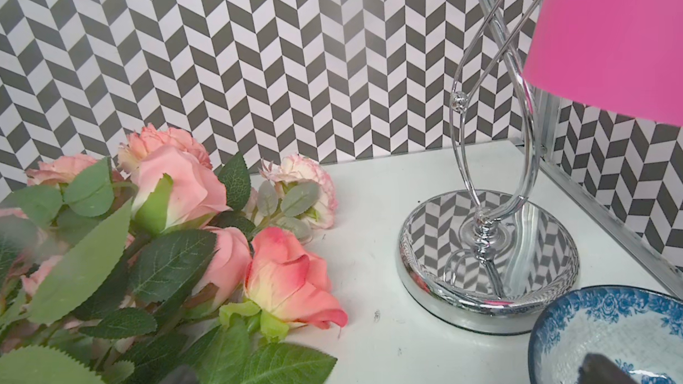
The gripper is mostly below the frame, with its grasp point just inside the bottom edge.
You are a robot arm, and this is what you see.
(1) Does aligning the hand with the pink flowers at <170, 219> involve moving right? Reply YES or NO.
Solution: NO.
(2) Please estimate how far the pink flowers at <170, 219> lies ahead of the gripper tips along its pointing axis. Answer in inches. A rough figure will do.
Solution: 6 inches or so.
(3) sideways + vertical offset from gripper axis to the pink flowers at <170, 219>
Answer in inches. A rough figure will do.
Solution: You'd move 5 inches to the left and 2 inches down.
